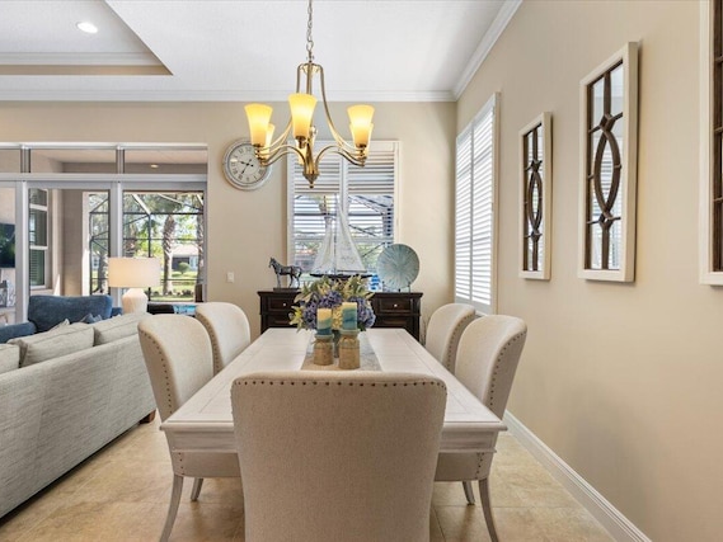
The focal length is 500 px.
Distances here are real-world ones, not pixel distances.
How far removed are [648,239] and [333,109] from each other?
3.73m

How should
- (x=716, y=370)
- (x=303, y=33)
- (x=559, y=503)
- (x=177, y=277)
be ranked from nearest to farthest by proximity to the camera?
(x=716, y=370), (x=559, y=503), (x=303, y=33), (x=177, y=277)

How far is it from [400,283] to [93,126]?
348 cm

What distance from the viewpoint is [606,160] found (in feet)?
7.08

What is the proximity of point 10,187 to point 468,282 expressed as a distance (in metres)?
4.70

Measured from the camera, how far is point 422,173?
5.02 m

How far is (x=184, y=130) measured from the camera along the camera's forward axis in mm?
5019

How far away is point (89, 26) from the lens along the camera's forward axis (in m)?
3.77

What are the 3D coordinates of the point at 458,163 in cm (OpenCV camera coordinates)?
(93, -104, 488)

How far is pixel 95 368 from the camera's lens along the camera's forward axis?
8.40 feet

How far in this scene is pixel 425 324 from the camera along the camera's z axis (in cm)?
505

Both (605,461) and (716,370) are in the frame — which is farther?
(605,461)

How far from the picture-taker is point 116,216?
513 cm

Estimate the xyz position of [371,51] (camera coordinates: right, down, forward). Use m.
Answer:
(0.08, -1.76, 4.02)

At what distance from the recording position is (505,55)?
352 cm

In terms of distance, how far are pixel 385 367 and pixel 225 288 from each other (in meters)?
3.26

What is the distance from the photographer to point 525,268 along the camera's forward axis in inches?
123

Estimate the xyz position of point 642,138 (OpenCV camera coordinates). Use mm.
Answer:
(1054, -497, 1925)

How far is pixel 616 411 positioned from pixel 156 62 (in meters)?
4.41

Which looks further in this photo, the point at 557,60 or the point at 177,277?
the point at 177,277

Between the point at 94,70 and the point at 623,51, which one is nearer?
the point at 623,51

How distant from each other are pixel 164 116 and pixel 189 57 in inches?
41.8

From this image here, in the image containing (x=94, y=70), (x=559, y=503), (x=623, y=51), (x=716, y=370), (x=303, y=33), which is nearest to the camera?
(x=716, y=370)
